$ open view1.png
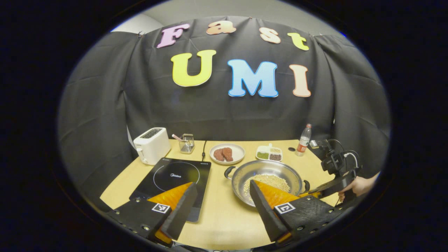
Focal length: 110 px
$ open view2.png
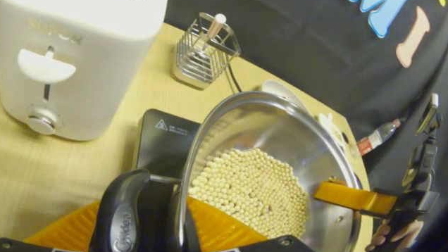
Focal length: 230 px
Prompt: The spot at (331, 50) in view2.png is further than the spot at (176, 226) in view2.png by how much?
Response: 19.7 inches

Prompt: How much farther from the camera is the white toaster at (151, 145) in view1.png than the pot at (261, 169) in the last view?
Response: 9.4 inches

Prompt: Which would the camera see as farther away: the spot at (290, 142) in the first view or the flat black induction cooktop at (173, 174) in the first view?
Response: The spot at (290, 142) in the first view

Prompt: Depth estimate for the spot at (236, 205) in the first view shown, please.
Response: 12.8 inches

